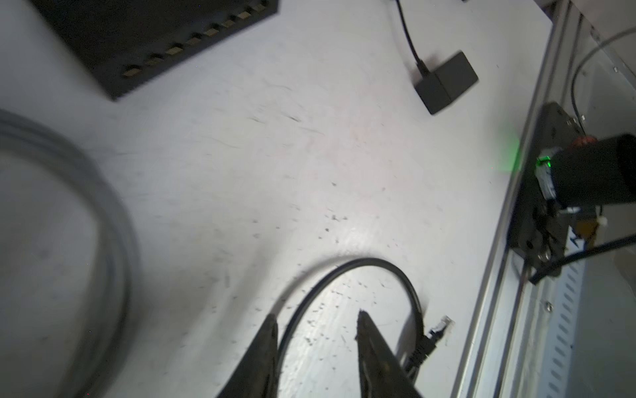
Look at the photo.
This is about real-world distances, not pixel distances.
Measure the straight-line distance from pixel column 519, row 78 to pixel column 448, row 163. I'd say 179 mm.
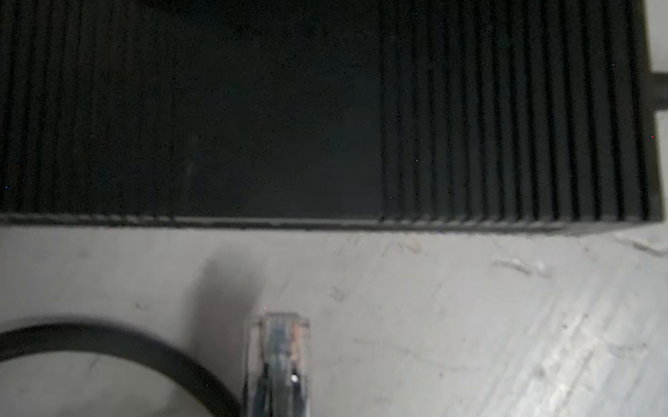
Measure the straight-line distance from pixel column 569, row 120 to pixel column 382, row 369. I'd say 62 mm.
